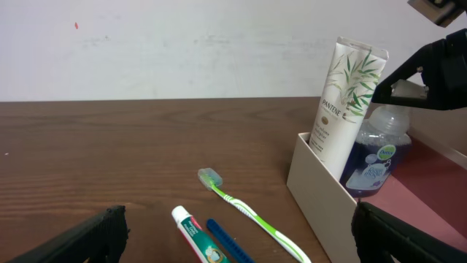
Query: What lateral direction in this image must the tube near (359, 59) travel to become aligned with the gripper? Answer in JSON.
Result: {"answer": "left"}
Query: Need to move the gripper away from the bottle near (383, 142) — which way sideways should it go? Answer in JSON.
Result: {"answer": "left"}
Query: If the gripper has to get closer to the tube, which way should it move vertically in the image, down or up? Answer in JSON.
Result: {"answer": "up"}
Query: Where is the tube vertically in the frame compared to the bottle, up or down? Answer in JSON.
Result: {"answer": "up"}
